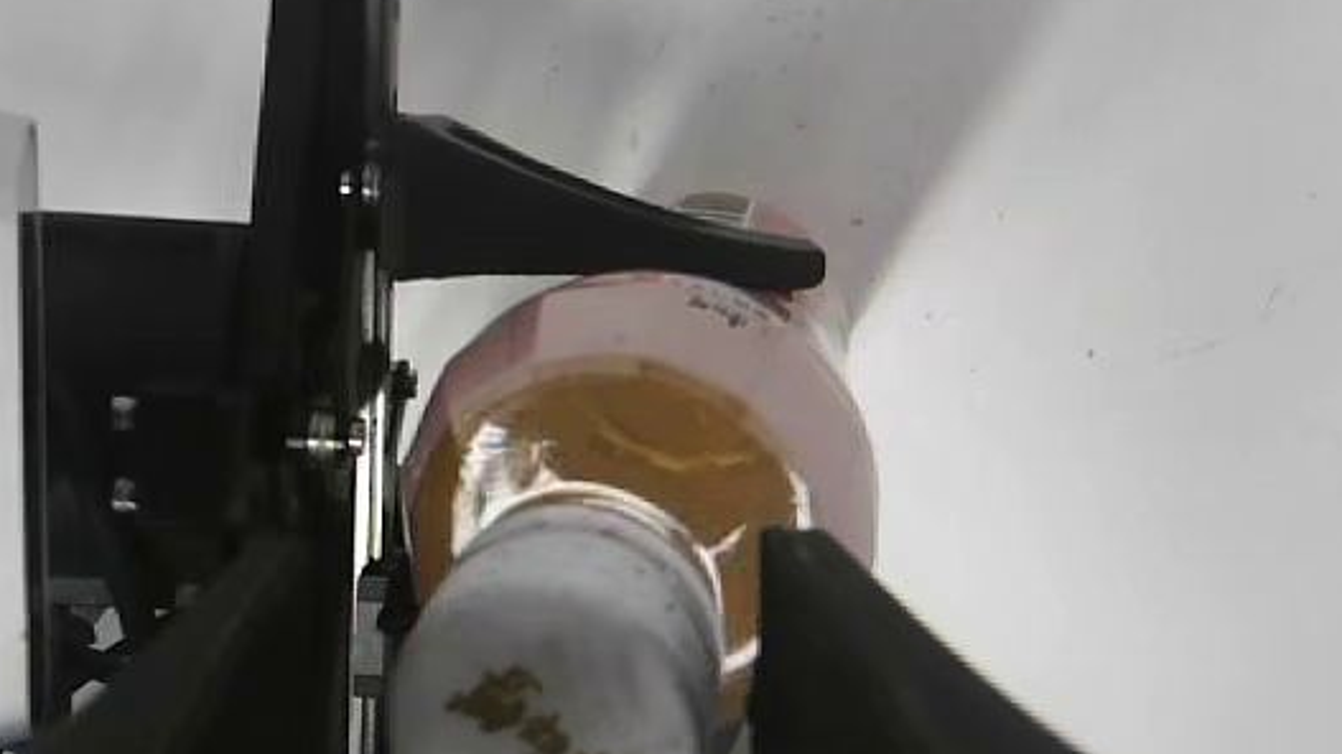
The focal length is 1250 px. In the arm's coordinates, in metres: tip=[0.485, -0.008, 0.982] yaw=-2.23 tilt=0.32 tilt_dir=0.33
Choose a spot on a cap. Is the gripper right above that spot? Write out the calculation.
Cap: at (556, 719)
Spot straight below the gripper: (536, 625)
Offset right in the picture: about 0.006 m
Offset up in the picture: about -0.002 m
Picture right, in the arm's axes = (cos(yaw), sin(yaw)) = (cos(-2.23), sin(-2.23)) = (-0.612, -0.790)
Picture up, in the arm's axes = (-sin(yaw), cos(yaw)) = (0.790, -0.612)
Move = offset right * picture right + offset up * picture up = 0.006 * (-0.612, -0.790) + (-0.002) * (0.790, -0.612) = (-0.005, -0.004) m
Goal = tip + move = (0.485, -0.008) + (-0.005, -0.004) = (0.480, -0.012) m
Distance to move = sqrt((-0.005)^2 + (-0.004)^2) = 0.006 m
Lined up (within 0.02 m)? 0.006 < 0.02, so yes
